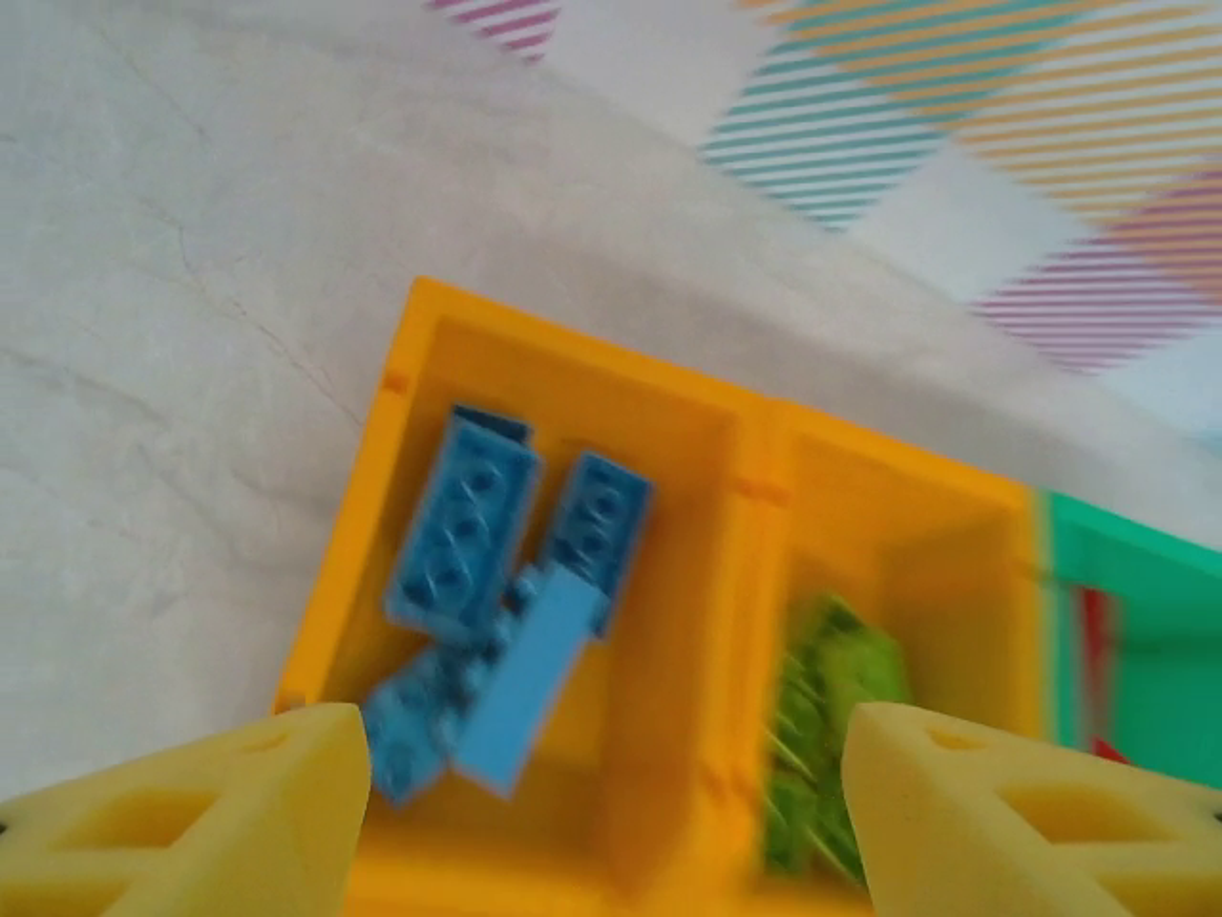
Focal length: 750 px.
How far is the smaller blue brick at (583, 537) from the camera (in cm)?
27.4
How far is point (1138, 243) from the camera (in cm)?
34.5
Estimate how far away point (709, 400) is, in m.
0.24
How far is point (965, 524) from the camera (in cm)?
29.8
